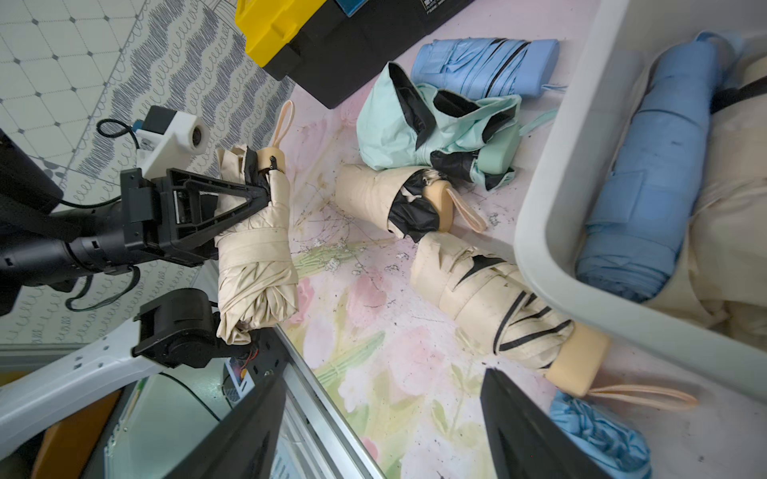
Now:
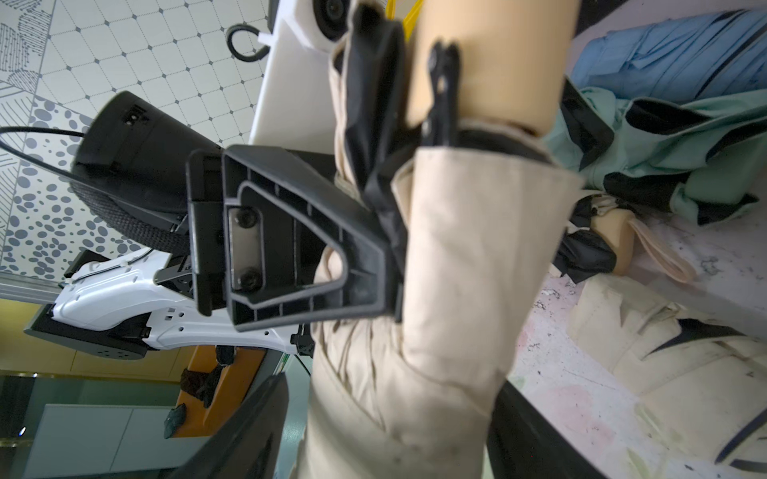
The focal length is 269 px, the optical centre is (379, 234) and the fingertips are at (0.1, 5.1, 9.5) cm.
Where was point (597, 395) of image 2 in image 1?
[433, 330]
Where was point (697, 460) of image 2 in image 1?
[488, 356]
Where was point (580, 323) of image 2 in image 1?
[417, 273]
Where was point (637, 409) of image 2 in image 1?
[456, 332]
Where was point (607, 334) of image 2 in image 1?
[432, 277]
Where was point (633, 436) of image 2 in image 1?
[454, 353]
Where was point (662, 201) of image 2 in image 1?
[465, 173]
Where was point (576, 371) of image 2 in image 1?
[420, 315]
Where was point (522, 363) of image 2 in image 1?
[383, 319]
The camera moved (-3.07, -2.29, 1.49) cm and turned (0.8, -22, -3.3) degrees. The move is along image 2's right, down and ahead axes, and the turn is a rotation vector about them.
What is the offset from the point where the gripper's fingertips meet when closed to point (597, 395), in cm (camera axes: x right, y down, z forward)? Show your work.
Match in image 1: (433, 330)
Lens distortion: small
Without the rotation = (433, 330) rotated by (-0.8, 22, 3.3) degrees = (549, 358)
Parallax in x = 549 − 597 = -48 px
Pixels from centre = 549 − 379 = 170 px
Depth = (focal length × move right − pixels from centre × move ahead) ÷ parallax = (269 × (-3.07) − 170 × 1.49) ÷ (-48) = (-825.83 − 253.3) ÷ (-48) = -1079.13 ÷ (-48) = 22.5 cm
Right of the camera ≈ 18.3 cm
Down from the camera ≈ 12.6 cm
Offset = (right, down, depth) − fingertips = (18.3, 12.6, 22.5) − (0.1, 5.1, 9.5) = (18.2, 7.5, 13.0) cm
Between the fingers? no
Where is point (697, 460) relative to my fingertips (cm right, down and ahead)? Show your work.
Match in image 1: (488, 356)
Lens distortion: small
Without the rotation = (488, 356) rotated by (-0.8, 22, 3.3) degrees = (630, 407)
Parallax in x = 630 − 697 = -67 px
Pixels from centre = 630 − 379 = 251 px
Depth = (focal length × move right − pixels from centre × move ahead) ÷ parallax = (269 × (-3.07) − 251 × 1.49) ÷ (-67) = (-825.83 − 373.99) ÷ (-67) = -1199.82 ÷ (-67) = 17.9 cm
Right of the camera ≈ 21.2 cm
Down from the camera ≈ 14.1 cm
Offset = (right, down, depth) − fingertips = (21.2, 14.1, 17.9) − (0.1, 5.1, 9.5) = (21.1, 9.0, 8.4) cm
Between the fingers? no
